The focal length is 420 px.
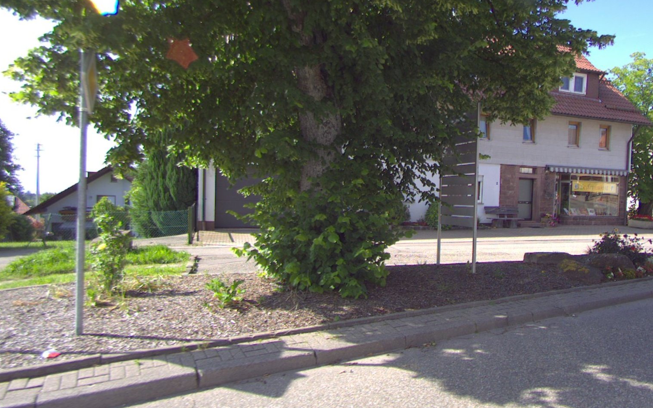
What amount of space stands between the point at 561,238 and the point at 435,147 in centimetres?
1163

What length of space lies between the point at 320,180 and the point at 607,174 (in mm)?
22857

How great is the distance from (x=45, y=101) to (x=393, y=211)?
4492 mm

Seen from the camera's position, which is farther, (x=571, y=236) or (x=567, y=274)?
(x=571, y=236)

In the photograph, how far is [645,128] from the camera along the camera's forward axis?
2297 centimetres

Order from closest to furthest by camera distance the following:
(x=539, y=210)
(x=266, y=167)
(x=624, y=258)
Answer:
(x=266, y=167), (x=624, y=258), (x=539, y=210)

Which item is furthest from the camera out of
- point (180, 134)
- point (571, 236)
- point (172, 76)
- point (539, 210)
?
point (539, 210)

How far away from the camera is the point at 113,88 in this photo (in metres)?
5.59

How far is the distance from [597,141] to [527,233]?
9.69 meters

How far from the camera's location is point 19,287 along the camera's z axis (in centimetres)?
704

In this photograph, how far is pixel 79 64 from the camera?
3921 millimetres

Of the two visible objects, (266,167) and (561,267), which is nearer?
(266,167)

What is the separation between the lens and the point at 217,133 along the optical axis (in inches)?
242

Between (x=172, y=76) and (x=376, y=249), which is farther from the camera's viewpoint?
(x=376, y=249)

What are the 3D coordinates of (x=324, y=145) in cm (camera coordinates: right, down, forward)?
(-2, -78, 583)

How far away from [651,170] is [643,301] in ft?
84.9

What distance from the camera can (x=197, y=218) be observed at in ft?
53.0

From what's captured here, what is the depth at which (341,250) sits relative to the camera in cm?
591

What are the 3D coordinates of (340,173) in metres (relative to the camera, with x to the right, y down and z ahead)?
(0.21, -0.42, 5.98)

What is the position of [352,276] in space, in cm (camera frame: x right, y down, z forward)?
(36, 95, 583)

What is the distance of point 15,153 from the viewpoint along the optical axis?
42.0m

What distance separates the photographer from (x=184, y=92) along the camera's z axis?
248 inches

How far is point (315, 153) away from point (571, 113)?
1890cm
